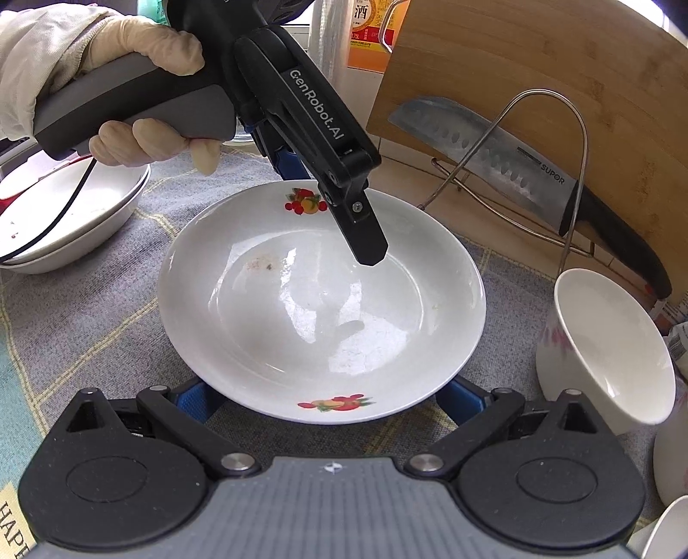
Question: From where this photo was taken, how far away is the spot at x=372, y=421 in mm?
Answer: 145

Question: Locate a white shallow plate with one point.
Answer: x=323, y=301

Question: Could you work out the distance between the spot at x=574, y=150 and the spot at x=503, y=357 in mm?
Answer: 179

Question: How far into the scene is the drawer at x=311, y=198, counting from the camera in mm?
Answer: Drawer not visible.

